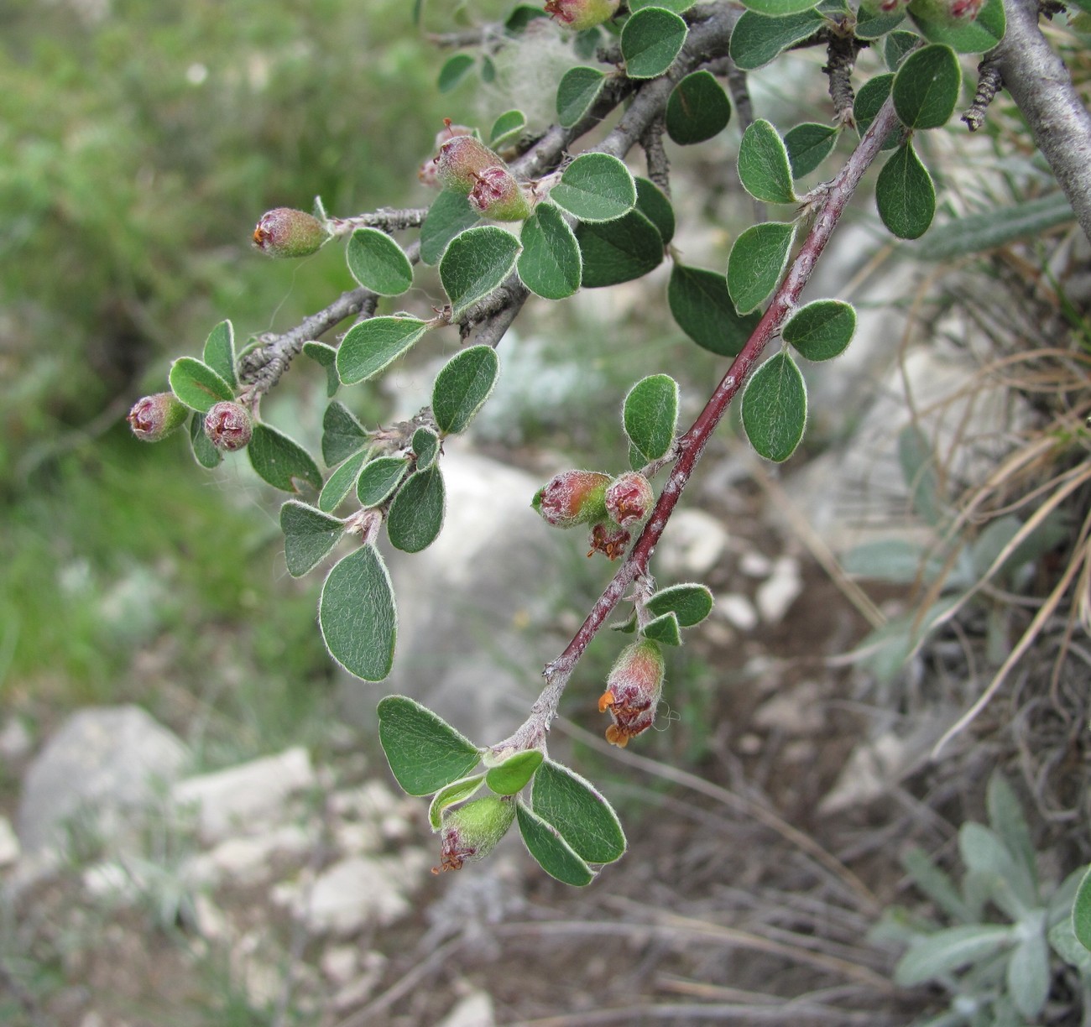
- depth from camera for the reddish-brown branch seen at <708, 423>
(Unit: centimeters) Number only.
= 15.2
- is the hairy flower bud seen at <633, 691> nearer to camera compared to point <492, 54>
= Yes.
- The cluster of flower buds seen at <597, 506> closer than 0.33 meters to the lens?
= Yes.
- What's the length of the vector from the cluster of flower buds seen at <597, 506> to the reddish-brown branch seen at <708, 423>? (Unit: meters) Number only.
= 0.014
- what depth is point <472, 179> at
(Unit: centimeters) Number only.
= 15.3
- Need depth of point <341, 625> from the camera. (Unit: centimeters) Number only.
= 14.9
